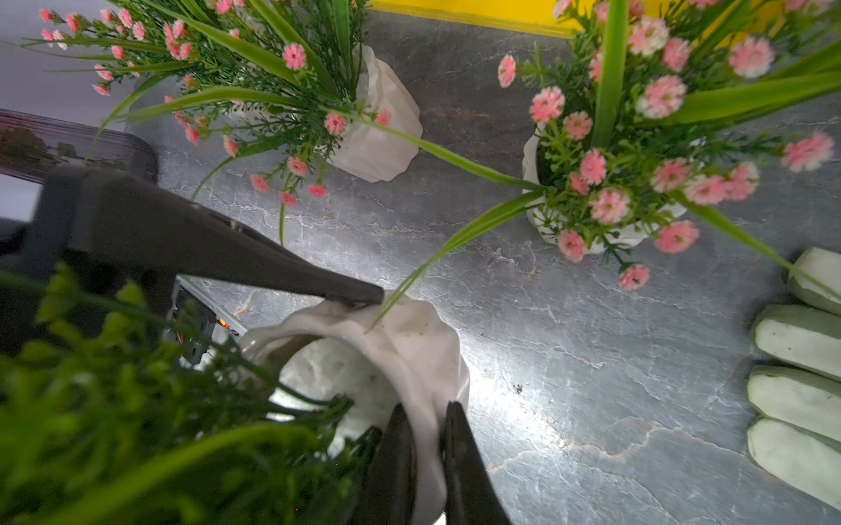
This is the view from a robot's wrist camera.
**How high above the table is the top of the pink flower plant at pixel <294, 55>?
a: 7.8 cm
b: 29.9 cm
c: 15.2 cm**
c

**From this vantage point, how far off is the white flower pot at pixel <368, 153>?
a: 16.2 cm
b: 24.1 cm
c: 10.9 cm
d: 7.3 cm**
b

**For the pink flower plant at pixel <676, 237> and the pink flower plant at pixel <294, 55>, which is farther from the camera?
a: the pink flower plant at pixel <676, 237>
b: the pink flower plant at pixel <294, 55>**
b

